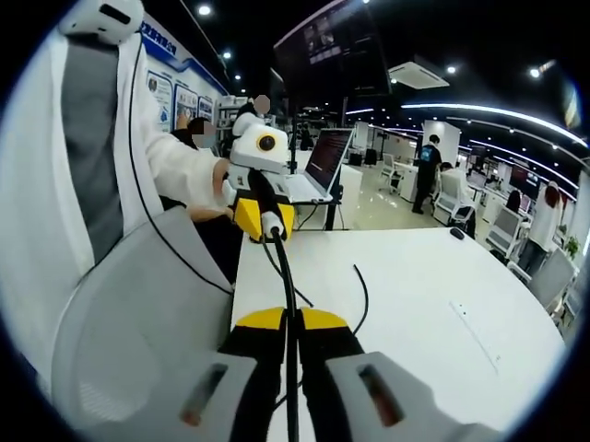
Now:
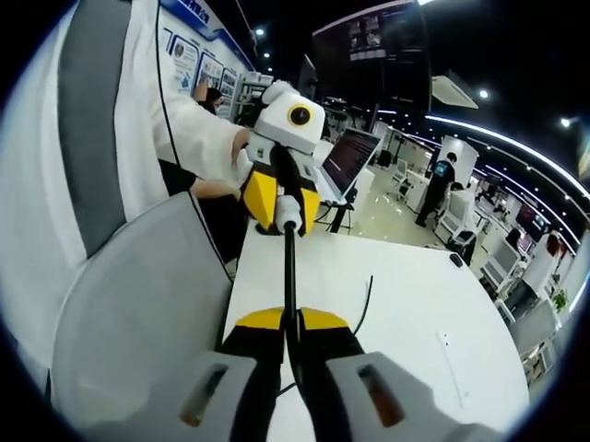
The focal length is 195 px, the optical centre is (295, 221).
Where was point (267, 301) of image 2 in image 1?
[269, 300]
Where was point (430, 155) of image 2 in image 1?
[414, 144]
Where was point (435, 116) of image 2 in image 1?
[411, 104]
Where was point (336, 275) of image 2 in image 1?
[335, 268]
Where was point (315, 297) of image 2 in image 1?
[316, 291]
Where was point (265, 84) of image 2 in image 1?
[240, 106]
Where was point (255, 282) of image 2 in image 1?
[256, 285]
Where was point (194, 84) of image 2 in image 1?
[173, 116]
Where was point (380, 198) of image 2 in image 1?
[374, 196]
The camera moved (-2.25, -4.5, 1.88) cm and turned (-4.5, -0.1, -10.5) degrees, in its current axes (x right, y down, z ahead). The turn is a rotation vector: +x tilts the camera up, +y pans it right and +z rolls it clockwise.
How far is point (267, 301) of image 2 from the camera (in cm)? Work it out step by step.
Same point in image 1: (269, 300)
Lens distortion: small
Without the rotation = (269, 300) rotated by (4.5, 0.1, 10.5) degrees = (258, 277)
Disparity in y = 277 - 301 = -24 px
Pixels from centre = 277 - 221 = 56 px
Depth = (focal length * move down - pixels from centre * move ahead) / disparity = (195 * (-4.5) - 56 * 1.88) / (-24) = (-877.5 - 105.28) / (-24) = -982.78 / (-24) = 40.9 cm
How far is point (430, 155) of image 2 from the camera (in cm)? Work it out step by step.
Same point in image 1: (414, 144)
Lens distortion: too large to triangulate
Depth by eye ≈ 448.3 cm
